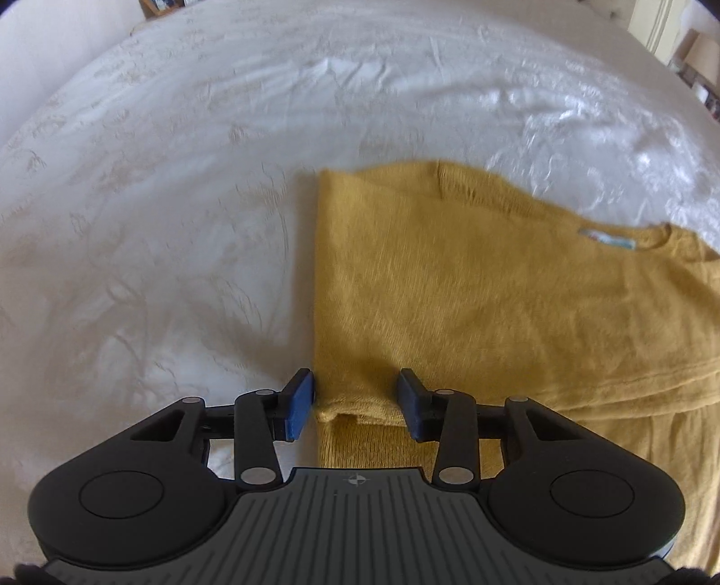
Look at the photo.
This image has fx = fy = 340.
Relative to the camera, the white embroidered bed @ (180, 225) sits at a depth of 7.9 in.
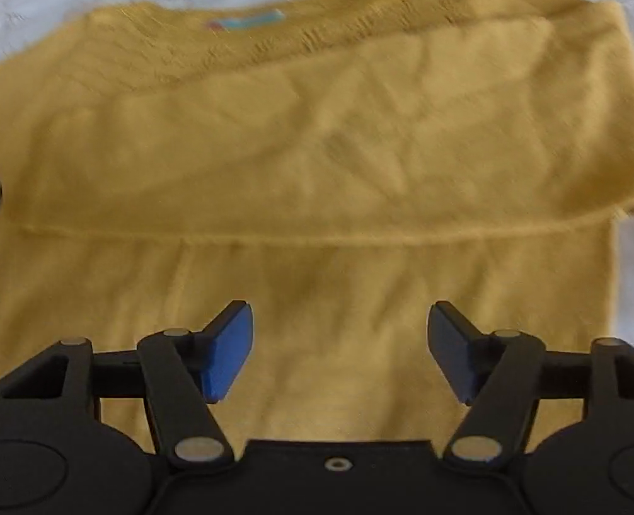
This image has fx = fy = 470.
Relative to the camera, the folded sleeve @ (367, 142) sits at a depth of 8.9 in.
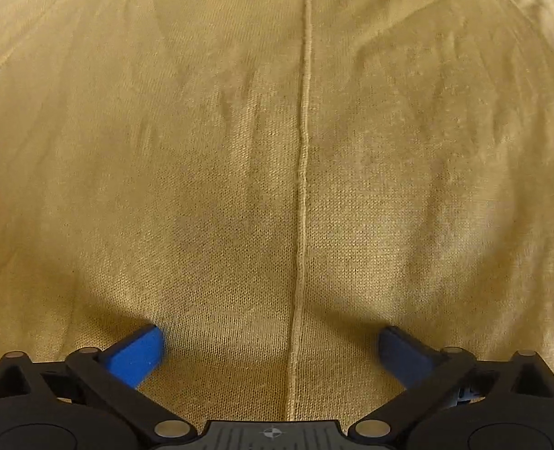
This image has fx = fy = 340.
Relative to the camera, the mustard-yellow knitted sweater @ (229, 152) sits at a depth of 6.2 in.
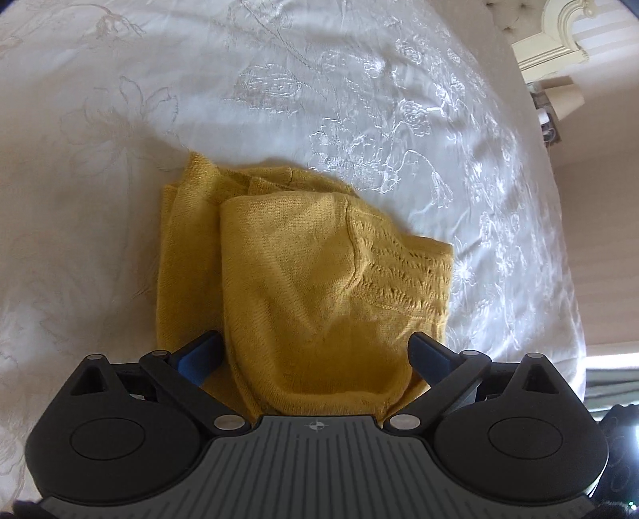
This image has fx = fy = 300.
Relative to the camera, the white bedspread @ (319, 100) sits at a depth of 8.4 in.
